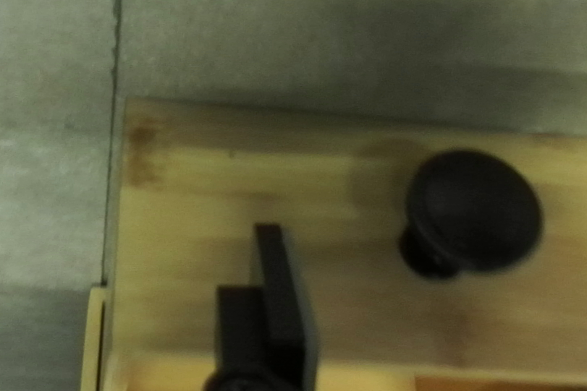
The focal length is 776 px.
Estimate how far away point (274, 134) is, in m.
0.191
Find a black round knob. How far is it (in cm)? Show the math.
Pixel: (476, 211)
Edges: (405, 214), (542, 214)
Size in pixels = 542 − 405 = 137 px
Physical size ≈ 2.9 cm
Distance from the camera = focal length × physical size / size in pixels = 776 × 2.9 / 137 = 16.4 cm
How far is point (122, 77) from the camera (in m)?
0.190
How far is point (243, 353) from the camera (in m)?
0.120
